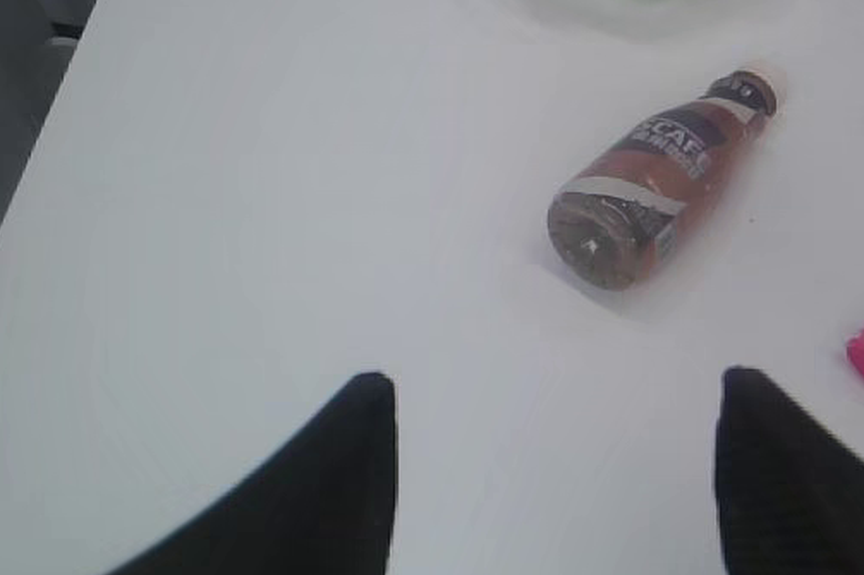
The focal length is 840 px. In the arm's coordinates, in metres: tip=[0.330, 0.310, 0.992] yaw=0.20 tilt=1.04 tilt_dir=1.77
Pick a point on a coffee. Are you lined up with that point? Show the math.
Coffee: pixel (660, 182)
Going straight down, the gripper lands: below the picture
Gap right in the picture: about 0.050 m
Gap up in the picture: about 0.198 m
Picture right, in the arm's axes = (cos(yaw), sin(yaw)) = (cos(0.20), sin(0.20)) = (0.980, 0.199)
Picture up, in the arm's axes = (-sin(yaw), cos(yaw)) = (-0.199, 0.980)
Move = gap right * picture right + gap up * picture up = 0.050 * (0.980, 0.199) + 0.198 * (-0.199, 0.980) = (0.010, 0.204) m
Goal = tip + move = (0.330, 0.310) + (0.010, 0.204) = (0.340, 0.514) m
Distance to move = sqrt(0.010^2 + 0.204^2) = 0.204 m
Lined up (within 0.02 m)? 0.204 >= 0.02, so no
